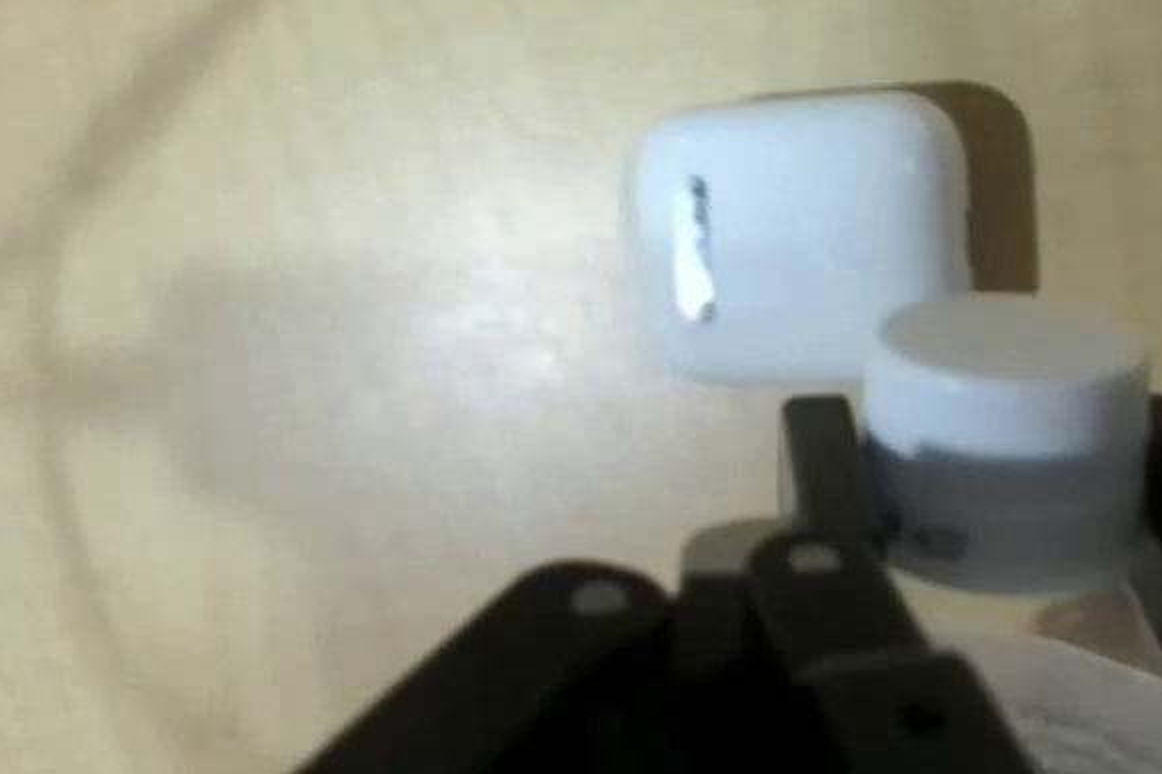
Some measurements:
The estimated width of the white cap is 3 centimeters.
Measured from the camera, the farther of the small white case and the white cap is the small white case.
